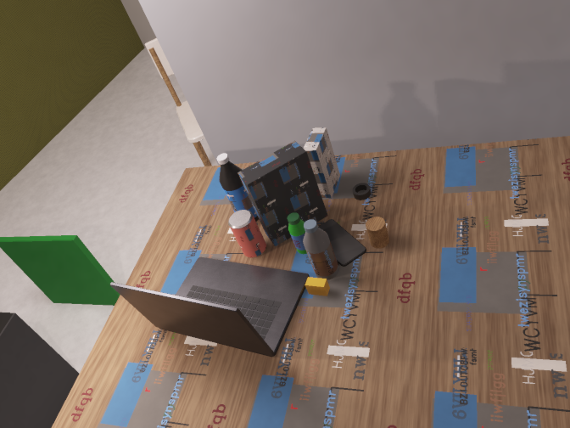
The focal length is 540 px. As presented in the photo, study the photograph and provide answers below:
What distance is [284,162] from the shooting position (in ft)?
4.24

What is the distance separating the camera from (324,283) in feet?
4.08

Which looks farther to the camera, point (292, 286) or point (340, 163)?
point (340, 163)

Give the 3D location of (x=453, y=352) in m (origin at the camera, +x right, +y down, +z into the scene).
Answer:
(0.331, 0.273, 1.075)

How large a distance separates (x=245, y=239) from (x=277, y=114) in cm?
60.7

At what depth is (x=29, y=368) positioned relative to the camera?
2152 mm

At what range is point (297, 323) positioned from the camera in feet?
4.03

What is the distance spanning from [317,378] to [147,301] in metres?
0.41

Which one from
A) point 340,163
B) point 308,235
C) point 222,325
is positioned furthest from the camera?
point 340,163

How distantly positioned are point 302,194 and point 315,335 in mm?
363

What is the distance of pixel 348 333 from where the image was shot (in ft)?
3.85

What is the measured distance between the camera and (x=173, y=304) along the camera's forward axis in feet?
3.70

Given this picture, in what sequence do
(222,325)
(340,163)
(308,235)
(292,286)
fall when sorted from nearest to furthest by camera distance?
(222,325), (308,235), (292,286), (340,163)

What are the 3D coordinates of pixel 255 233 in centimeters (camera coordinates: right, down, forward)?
(-7.5, 5.1, 136.9)

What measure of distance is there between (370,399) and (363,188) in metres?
0.60

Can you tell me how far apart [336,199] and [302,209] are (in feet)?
0.44

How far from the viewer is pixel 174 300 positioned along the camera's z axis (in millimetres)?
1102

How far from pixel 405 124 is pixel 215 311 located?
0.97 meters

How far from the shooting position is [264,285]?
4.334 ft

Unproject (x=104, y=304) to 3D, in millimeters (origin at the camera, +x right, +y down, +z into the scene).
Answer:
(-919, 461, 2691)

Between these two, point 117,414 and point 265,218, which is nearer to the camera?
point 117,414

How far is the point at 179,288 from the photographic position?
139.8cm
